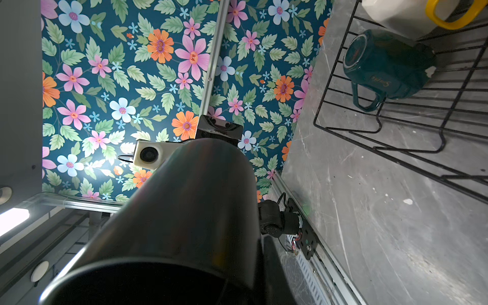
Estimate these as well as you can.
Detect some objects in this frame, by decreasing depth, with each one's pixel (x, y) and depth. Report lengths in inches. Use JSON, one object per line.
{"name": "dark green mug", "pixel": [392, 65], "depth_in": 10.0}
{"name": "white camera", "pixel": [150, 155], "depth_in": 9.4}

